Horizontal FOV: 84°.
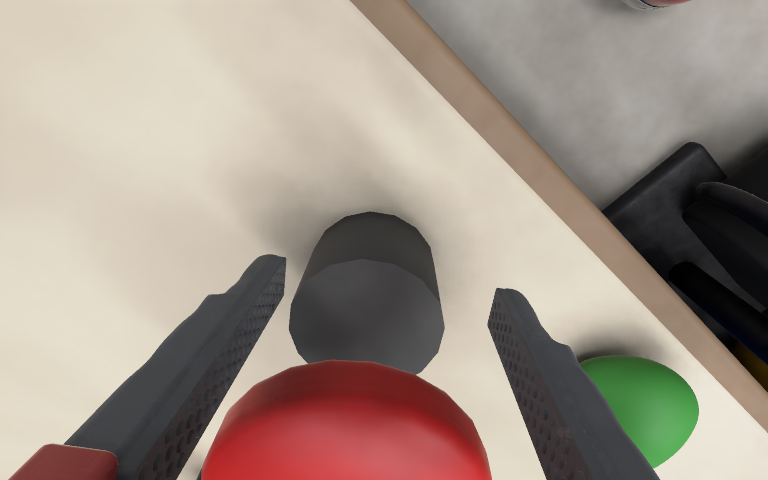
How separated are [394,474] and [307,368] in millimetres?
42

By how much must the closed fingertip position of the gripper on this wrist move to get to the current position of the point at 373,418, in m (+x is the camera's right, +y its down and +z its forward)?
(-0.005, 0.033, -0.040)

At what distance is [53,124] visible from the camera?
10.79 inches

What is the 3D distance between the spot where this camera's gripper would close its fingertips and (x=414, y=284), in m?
0.067

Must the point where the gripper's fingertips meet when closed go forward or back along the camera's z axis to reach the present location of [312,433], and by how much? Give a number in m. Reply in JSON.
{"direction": "back", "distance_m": 0.040}

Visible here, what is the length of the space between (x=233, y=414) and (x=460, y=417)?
0.250 feet

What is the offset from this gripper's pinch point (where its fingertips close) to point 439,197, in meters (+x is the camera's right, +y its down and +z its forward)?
(0.035, -0.049, 0.120)

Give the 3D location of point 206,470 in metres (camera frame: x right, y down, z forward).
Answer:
(-0.059, 0.077, 0.142)

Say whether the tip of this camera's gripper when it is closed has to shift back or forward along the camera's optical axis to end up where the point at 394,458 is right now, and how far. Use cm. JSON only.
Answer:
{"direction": "back", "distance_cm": 3.9}

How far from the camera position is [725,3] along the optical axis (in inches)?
39.73

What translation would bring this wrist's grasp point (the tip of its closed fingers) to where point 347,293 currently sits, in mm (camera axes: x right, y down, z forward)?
(-22, 9, 69)

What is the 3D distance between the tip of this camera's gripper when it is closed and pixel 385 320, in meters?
0.080

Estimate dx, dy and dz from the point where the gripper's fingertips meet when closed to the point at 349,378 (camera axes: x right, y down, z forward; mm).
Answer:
(-13, 24, -31)

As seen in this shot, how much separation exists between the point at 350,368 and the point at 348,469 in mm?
29

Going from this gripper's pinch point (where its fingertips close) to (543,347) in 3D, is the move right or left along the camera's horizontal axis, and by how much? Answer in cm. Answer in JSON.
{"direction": "right", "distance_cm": 4.5}

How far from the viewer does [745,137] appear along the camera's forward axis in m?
1.134

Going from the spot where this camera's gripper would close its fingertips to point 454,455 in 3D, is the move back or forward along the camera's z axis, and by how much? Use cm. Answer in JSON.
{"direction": "back", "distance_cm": 3.4}

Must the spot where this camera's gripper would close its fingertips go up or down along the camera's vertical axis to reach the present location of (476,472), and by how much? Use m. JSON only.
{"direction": "down", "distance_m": 0.055}

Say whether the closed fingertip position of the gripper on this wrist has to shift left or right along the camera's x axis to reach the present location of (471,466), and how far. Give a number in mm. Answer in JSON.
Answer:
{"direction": "right", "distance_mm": 26}

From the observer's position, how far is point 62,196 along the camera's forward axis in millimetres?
294
